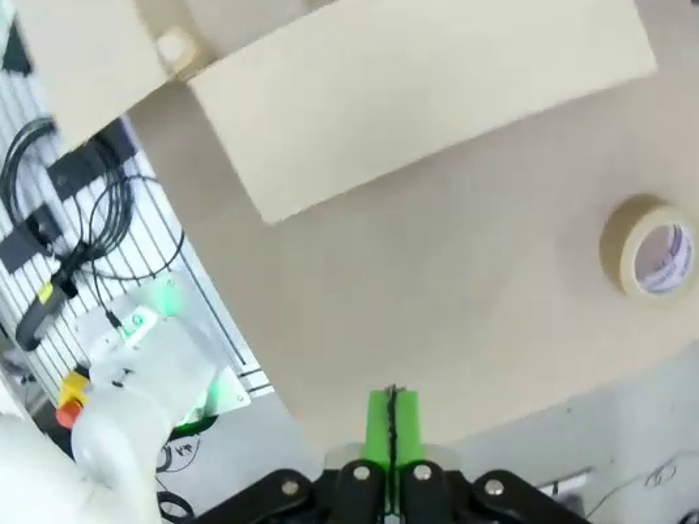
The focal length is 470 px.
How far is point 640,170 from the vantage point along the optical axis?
41.3 centimetres

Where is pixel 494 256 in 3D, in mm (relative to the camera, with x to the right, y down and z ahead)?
(146, -6, 455)

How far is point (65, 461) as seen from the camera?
14.30 inches

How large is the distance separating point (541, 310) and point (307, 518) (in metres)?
0.432

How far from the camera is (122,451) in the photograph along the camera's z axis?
434 millimetres

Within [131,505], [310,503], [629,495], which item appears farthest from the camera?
[629,495]

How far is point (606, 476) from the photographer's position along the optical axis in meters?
1.678

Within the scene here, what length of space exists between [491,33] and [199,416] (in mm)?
661

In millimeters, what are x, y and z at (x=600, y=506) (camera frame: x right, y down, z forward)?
(1174, 1134, 1750)

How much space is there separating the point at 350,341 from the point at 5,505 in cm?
38.5

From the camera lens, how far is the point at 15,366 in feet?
2.534

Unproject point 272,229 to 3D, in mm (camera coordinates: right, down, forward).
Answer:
(-76, -33, 457)

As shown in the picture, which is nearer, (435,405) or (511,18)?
(511,18)

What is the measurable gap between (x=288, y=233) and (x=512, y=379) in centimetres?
30.0

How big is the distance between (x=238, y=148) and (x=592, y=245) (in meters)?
0.360

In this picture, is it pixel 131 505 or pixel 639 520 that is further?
pixel 639 520

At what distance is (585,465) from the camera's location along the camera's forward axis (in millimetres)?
1661

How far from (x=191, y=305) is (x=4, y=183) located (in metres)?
0.359

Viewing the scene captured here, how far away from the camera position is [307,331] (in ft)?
1.621

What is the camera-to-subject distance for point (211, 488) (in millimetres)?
1774

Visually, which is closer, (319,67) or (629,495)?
(319,67)

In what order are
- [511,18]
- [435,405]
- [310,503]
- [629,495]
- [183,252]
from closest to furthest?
[310,503] < [511,18] < [435,405] < [183,252] < [629,495]

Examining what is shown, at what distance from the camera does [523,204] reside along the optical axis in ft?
1.428
